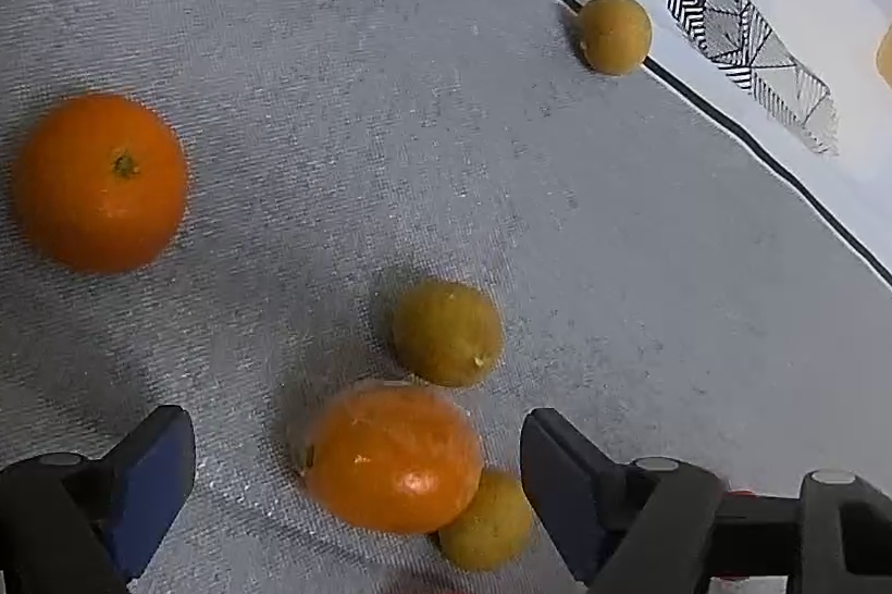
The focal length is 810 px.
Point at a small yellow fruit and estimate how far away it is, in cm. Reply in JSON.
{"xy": [610, 23], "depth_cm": 26.1}
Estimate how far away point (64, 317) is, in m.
0.173
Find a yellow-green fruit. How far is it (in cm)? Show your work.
Pixel: (447, 333)
Edges: (393, 320), (503, 347)
Span in pixels = sqrt((503 - 393)^2 + (347 - 320)^2) = 113 px
Real span: about 2.9 cm
Distance from the camera = focal length * real span / span in pixels = 810 * 2.9 / 113 = 20.8 cm
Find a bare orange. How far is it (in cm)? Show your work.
Pixel: (102, 175)
Edges: (62, 262), (141, 104)
Span in pixels = sqrt((141 - 62)^2 + (262 - 104)^2) = 177 px
Real span: about 3.7 cm
Distance from the camera = focal length * real span / span in pixels = 810 * 3.7 / 177 = 16.9 cm
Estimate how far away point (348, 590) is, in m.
0.187
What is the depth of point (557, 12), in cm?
27.5
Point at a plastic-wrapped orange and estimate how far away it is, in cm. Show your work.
Pixel: (393, 455)
Edges: (386, 531), (402, 384)
Span in pixels = sqrt((402 - 386)^2 + (531 - 384)^2) = 148 px
Real span: about 3.4 cm
Distance from the camera = focal length * real span / span in pixels = 810 * 3.4 / 148 = 18.6 cm
